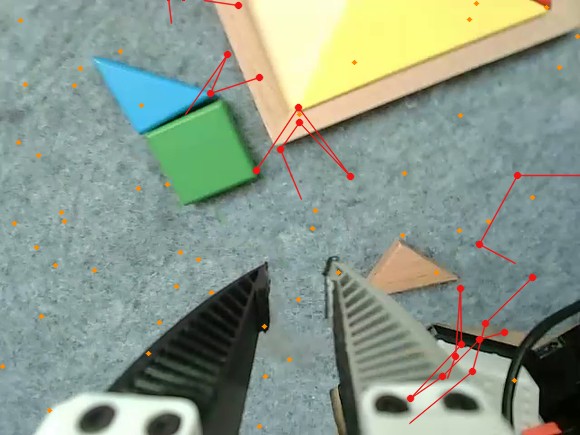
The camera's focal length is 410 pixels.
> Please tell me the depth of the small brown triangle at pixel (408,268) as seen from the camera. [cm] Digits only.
18.6
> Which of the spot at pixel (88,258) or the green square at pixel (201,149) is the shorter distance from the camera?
green square at pixel (201,149)
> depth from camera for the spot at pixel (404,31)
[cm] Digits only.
14.9
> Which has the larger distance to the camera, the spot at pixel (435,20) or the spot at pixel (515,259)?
spot at pixel (515,259)
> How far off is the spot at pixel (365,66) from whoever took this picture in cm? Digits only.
15.4
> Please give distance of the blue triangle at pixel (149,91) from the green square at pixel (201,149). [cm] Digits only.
2.9
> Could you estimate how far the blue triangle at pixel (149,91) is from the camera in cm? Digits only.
15.9
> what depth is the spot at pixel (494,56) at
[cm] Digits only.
15.2
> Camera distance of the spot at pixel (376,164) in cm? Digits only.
17.8
